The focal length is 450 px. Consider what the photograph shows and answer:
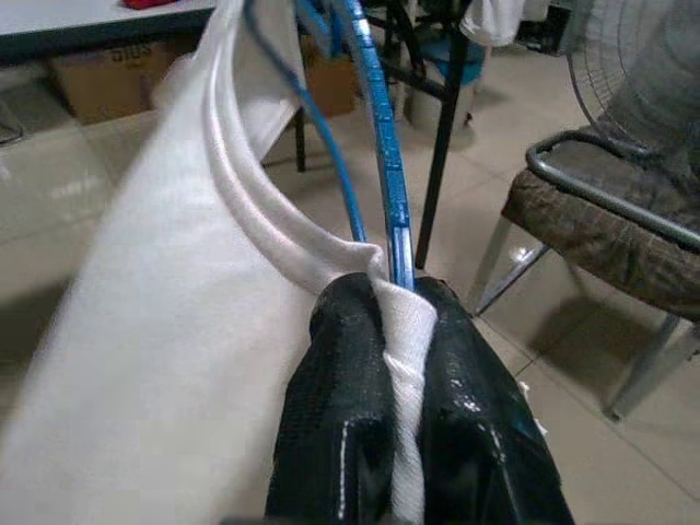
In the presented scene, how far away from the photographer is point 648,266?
27.00 inches

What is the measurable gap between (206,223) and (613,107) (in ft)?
2.661

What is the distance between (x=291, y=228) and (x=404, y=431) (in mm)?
64

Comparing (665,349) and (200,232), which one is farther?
(665,349)

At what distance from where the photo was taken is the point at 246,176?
128 millimetres

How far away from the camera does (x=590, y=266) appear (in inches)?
29.57

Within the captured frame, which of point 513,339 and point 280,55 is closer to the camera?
point 280,55

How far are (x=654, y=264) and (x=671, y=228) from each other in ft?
0.193

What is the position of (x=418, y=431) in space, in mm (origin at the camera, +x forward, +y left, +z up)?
(61, -9, -23)

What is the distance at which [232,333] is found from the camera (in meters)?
0.111

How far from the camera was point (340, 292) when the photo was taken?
7.6cm

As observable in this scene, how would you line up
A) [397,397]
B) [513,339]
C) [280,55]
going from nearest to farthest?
[397,397]
[280,55]
[513,339]

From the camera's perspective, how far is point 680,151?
76.9 cm

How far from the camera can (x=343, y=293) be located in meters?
0.076

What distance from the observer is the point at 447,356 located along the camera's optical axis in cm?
6.3

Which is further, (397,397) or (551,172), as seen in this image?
(551,172)

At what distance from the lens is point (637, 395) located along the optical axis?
83.0cm

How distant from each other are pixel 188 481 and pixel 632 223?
2.525 feet

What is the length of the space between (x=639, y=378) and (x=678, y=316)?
0.180 m

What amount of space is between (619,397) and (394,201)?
0.973m

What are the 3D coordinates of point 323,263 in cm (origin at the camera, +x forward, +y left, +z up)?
(10.3, 0.7, 0.0)

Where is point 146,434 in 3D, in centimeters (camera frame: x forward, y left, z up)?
(10.7, 5.0, -4.2)

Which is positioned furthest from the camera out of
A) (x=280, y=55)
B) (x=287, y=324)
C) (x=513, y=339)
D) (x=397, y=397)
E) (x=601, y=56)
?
(x=513, y=339)
